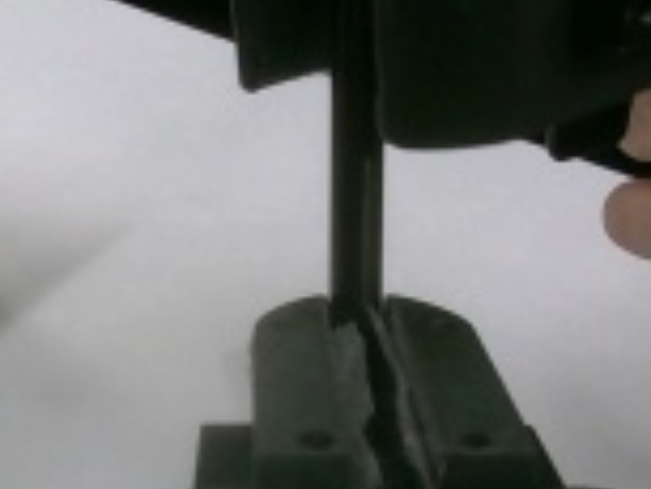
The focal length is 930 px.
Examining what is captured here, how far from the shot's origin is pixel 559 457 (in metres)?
0.284

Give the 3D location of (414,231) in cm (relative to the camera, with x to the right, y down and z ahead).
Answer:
(3.7, -0.5, 39.5)

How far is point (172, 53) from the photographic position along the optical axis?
51.3cm

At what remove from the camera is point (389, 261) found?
0.369 metres

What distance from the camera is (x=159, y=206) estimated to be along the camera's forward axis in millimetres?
363

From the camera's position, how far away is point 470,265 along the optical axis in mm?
381

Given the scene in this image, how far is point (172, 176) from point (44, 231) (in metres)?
0.074

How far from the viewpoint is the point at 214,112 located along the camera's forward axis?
0.457 metres

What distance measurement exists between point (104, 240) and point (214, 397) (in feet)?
0.295

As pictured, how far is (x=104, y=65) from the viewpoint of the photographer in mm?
475

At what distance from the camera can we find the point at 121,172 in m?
0.379

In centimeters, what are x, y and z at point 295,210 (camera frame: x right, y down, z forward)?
(-1.3, -1.4, 38.8)

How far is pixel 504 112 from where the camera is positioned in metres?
0.094

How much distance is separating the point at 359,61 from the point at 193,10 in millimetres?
893

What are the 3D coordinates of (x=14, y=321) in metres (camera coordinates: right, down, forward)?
(-0.096, 0.024, 0.278)
